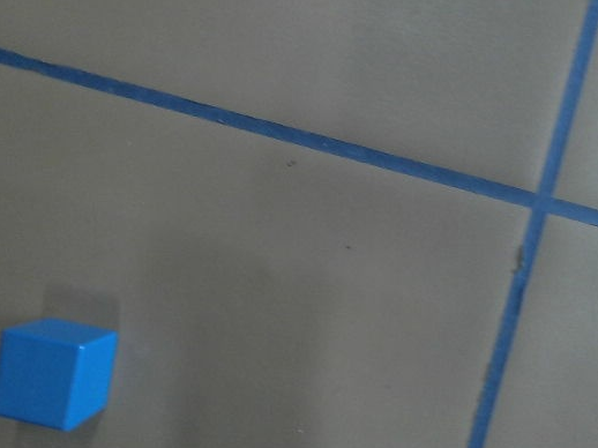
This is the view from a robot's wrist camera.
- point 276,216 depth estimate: 34.9 centimetres.
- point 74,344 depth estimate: 29.9 centimetres.
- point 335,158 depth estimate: 34.8 centimetres.
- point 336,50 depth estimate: 35.0 centimetres.
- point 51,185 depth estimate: 36.0 centimetres.
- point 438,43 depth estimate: 34.5 centimetres.
